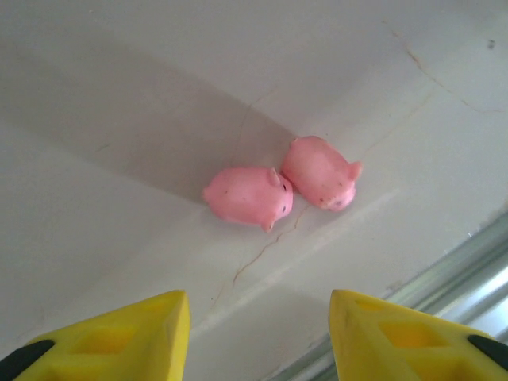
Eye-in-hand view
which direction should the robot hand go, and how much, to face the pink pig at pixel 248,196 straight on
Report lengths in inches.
left 0.2 inches / up 0.1 inches
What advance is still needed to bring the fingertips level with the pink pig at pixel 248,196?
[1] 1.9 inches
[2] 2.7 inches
[2] 2.7 inches
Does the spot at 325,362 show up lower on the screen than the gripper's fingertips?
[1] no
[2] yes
[2] yes
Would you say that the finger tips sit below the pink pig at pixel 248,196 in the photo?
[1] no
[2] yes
[2] yes
